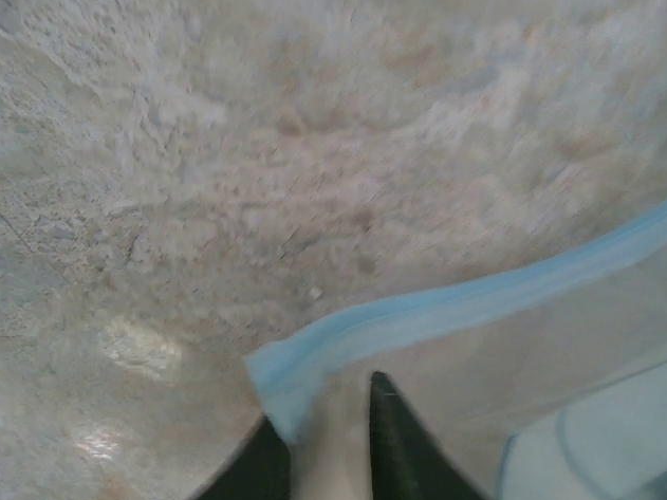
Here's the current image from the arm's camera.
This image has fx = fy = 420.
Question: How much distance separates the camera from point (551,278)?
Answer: 12.9 centimeters.

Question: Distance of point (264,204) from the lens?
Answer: 11.8 centimeters.

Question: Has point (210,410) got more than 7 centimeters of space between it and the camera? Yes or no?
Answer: Yes.

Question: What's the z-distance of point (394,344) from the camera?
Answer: 12.3 centimeters.

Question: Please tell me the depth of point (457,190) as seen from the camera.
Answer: 12.6 centimeters.

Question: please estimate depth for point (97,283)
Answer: 11.1 centimeters.

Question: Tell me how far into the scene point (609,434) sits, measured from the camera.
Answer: 13.3 centimeters.

